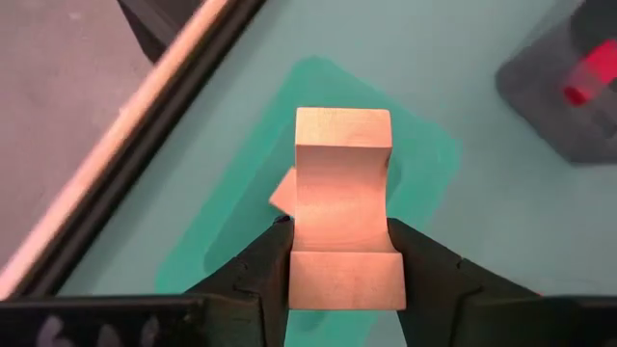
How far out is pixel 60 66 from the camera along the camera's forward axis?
107.7 cm

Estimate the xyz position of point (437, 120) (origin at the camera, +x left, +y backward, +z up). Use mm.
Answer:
(-112, -278, 49)

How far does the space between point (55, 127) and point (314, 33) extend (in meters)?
1.175

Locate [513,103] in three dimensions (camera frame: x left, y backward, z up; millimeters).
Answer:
(-182, -279, 66)

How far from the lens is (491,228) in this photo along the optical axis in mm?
272

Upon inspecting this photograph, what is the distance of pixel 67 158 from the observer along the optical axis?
1052mm

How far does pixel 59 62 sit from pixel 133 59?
0.250 meters

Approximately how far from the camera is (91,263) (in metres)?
0.238

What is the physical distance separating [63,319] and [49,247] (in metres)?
0.252

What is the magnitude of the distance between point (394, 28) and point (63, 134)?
3.955 ft

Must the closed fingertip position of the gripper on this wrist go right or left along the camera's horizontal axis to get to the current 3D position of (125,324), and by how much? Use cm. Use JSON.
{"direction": "left", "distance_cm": 3.1}

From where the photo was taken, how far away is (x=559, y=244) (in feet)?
0.908

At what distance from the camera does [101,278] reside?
23.8 cm

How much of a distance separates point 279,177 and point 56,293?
18.9 centimetres

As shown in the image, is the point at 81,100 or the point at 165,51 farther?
the point at 81,100

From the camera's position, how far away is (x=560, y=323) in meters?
0.038

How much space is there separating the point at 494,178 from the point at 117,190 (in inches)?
12.33

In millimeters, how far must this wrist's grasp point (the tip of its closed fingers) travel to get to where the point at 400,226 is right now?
22

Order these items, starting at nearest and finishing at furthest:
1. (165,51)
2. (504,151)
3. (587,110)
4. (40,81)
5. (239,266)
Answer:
(239,266) → (587,110) → (504,151) → (165,51) → (40,81)

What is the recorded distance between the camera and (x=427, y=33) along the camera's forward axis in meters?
0.286

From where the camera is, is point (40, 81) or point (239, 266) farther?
point (40, 81)

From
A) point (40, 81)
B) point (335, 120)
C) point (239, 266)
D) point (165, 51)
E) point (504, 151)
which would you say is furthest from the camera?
point (40, 81)

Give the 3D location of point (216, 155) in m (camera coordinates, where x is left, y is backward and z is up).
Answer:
(0.077, -0.255, 0.017)

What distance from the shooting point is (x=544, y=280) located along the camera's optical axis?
0.893 ft

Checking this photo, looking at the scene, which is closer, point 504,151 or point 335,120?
point 335,120

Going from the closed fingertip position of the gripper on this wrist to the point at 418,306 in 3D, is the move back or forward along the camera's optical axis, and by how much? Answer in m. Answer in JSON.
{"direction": "back", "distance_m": 0.033}

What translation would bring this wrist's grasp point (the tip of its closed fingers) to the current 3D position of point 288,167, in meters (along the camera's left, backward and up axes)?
(0.029, -0.151, 0.027)
